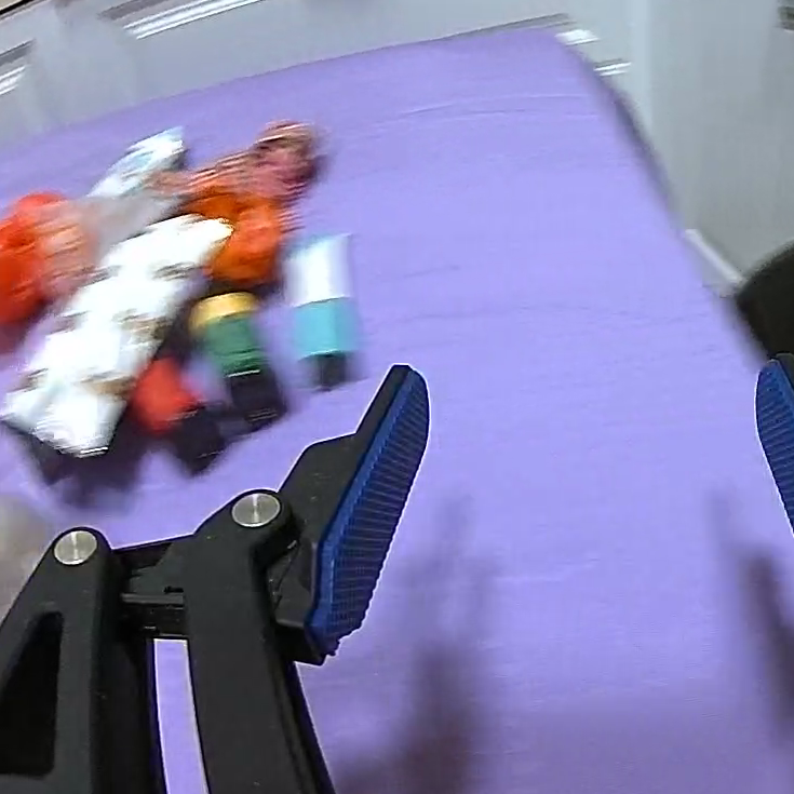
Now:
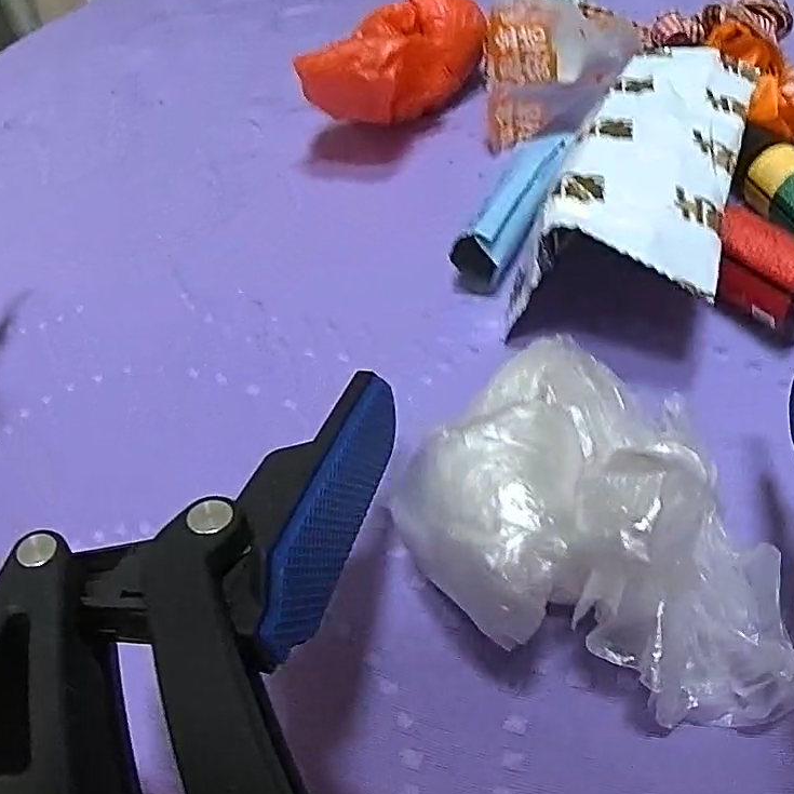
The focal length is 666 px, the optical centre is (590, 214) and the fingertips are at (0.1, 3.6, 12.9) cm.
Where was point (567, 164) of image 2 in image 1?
[38, 361]
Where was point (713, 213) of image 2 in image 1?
[119, 381]
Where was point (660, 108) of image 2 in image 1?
[109, 295]
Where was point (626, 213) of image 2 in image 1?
[49, 398]
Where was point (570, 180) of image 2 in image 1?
[27, 377]
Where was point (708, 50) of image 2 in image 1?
[178, 219]
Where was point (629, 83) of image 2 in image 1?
[102, 273]
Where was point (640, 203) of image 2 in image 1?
[61, 388]
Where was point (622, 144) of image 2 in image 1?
[68, 336]
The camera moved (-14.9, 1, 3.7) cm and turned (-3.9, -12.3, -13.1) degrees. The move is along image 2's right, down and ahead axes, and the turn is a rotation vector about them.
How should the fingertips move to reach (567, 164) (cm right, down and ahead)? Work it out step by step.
Same point in image 1: (38, 361)
Lens distortion: too large to triangulate
Depth by eye ≈ 16.6 cm
Right of the camera = (x - centre x) * depth / focal length = (567 - 590) * 16.6 / 666 = -0.6 cm
Down from the camera = (y - centre y) * depth / focal length = (164 - 214) * 16.6 / 666 = -1.2 cm
Offset = (right, down, depth) - fingertips = (-0.6, -1.2, 16.6) - (0.1, 3.6, 12.9) = (-0.7, -4.8, 3.7) cm
Between the fingers? no
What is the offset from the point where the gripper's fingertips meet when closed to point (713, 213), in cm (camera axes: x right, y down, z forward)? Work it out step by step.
Same point in image 1: (119, 381)
Lens distortion: too large to triangulate
Depth by eye ≈ 16.0 cm
Right of the camera = (x - centre x) * depth / focal length = (713 - 590) * 16.0 / 666 = 3.0 cm
Down from the camera = (y - centre y) * depth / focal length = (213 - 214) * 16.0 / 666 = 0.0 cm
Offset = (right, down, depth) - fingertips = (3.0, 0.0, 16.0) - (0.1, 3.6, 12.9) = (2.9, -3.6, 3.1) cm
Between the fingers? no
